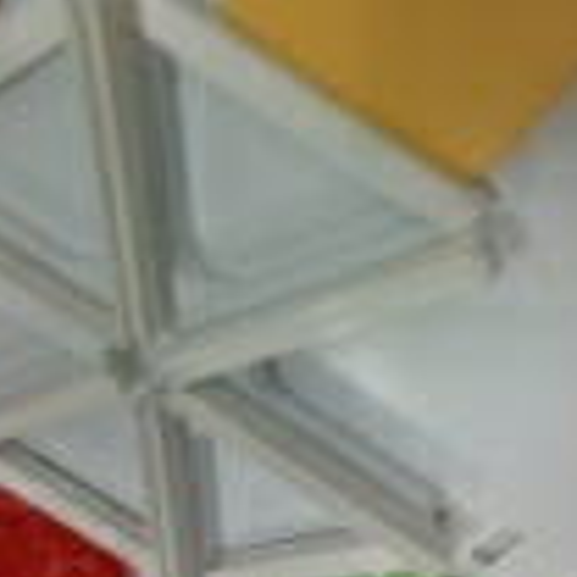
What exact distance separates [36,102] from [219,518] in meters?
0.132

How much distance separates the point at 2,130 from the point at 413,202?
0.102 meters

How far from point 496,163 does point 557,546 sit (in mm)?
108

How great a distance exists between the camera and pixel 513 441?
8.07 inches

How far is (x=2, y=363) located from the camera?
0.246m

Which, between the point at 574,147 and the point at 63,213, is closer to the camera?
the point at 574,147

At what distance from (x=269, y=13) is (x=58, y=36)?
0.046 m

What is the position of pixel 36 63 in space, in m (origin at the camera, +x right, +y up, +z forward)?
(-0.055, 0.049, 0.188)

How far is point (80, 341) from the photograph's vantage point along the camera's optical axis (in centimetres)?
20.7

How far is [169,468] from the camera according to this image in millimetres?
226

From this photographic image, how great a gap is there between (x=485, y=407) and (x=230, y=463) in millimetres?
79

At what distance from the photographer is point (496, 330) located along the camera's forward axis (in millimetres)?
190

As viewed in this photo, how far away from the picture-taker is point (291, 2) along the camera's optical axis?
0.164 metres

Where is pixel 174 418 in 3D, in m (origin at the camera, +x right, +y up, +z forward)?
(-0.030, -0.034, 0.221)

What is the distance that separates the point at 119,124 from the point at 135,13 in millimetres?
22

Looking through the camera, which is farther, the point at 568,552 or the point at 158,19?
the point at 568,552

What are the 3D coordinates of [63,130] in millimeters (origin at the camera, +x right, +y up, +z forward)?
(-52, 37, 197)

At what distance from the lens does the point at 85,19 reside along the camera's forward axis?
0.541ft

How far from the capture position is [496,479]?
8.39 inches

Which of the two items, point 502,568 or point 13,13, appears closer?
point 13,13

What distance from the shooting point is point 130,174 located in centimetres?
18.2
